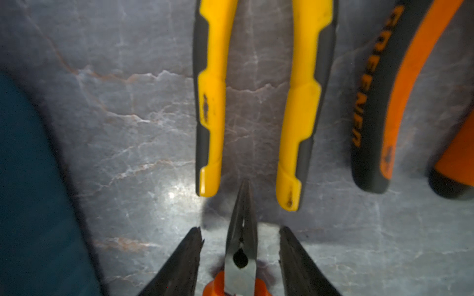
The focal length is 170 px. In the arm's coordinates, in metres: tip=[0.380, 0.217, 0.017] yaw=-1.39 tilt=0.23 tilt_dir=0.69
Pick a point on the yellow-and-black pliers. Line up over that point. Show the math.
Yellow-and-black pliers: pixel (315, 13)
Spot straight below the gripper: (239, 238)
Error right in the picture ≈ 0.026 m
Error up in the picture ≈ 0.098 m
Picture right, in the arm's axes = (cos(yaw), sin(yaw)) = (cos(-1.39), sin(-1.39)) = (0.180, -0.984)
Picture up, in the arm's axes = (-sin(yaw), cos(yaw)) = (0.984, 0.180)
Move = error right * picture right + error up * picture up = 0.026 * (0.180, -0.984) + 0.098 * (0.984, 0.180) = (0.101, -0.008) m
New position = tip + move = (0.380, 0.217) + (0.101, -0.008) = (0.481, 0.209) m
Length of the move = sqrt(0.101^2 + (-0.008)^2) = 0.101 m
Lined up to begin with (within 0.02 m)? 0.101 >= 0.02, so no
